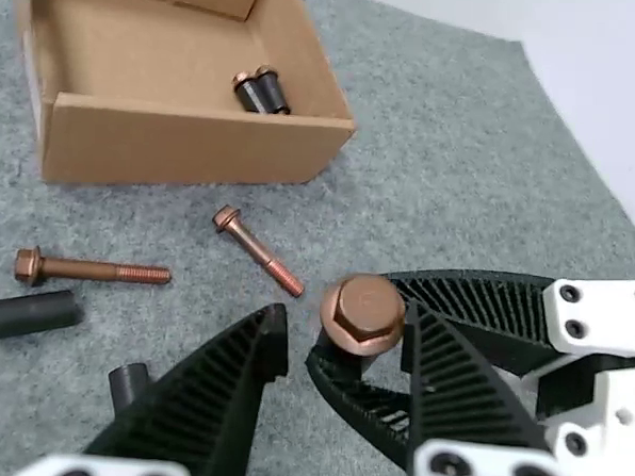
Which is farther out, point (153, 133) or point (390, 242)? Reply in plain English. Of point (153, 133) and point (390, 242), the one farther from the camera is point (390, 242).
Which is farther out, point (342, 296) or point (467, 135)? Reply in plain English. Of point (342, 296) and point (467, 135), the one farther from the camera is point (467, 135).
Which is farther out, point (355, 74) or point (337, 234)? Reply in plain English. Of point (355, 74) and point (337, 234), the one farther from the camera is point (355, 74).
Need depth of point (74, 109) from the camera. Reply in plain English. The estimated depth of point (74, 109) from the camera is 23.8 cm.
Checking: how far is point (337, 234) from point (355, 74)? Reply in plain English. Straight-line distance, point (337, 234) to point (355, 74): 22.0 cm.
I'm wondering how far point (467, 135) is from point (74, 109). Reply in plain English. The real-world distance between point (74, 109) and point (467, 135) is approximately 40.5 cm.
